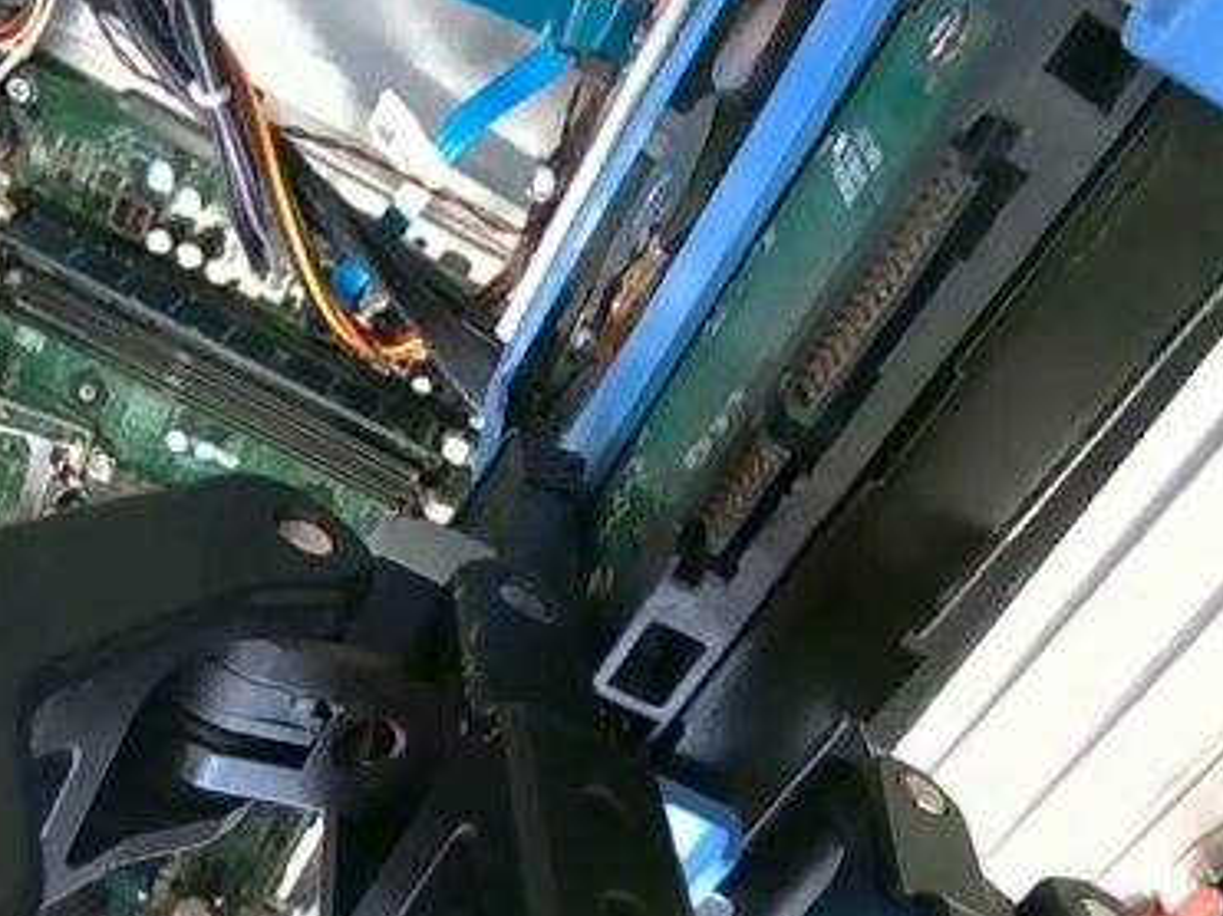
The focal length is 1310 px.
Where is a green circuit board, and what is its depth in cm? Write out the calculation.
Position in the image: (871, 133)
Edges: (623, 592), (992, 14)
Size in the image = sqrt((992 - 623)^2 + (592 - 14)^2) = 686 px
Real size ≈ 6.1 cm
Depth = focal length * real size / size in the image = 1310 * 6.1 / 686 = 11.6 cm
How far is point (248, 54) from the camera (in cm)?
36.8
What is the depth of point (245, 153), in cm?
31.0
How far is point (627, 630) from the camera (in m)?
0.129
